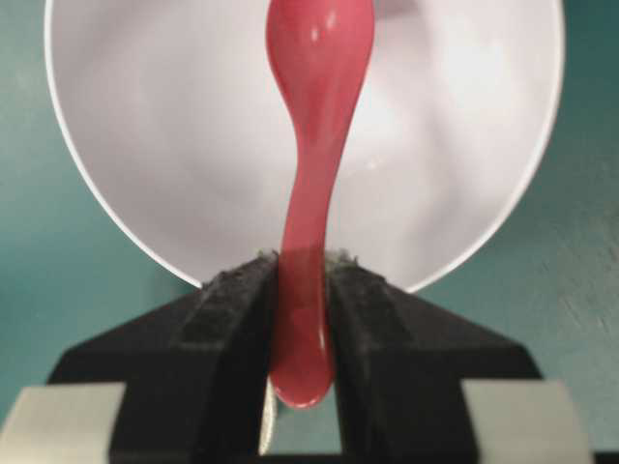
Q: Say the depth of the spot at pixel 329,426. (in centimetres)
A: approximately 29.9 cm
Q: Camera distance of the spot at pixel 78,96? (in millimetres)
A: approximately 199 mm
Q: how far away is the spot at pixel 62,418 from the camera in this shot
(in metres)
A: approximately 0.073 m
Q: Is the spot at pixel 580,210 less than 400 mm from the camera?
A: yes
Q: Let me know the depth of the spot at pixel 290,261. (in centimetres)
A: approximately 15.8 cm
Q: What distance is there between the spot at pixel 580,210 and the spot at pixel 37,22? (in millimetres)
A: approximately 235 mm
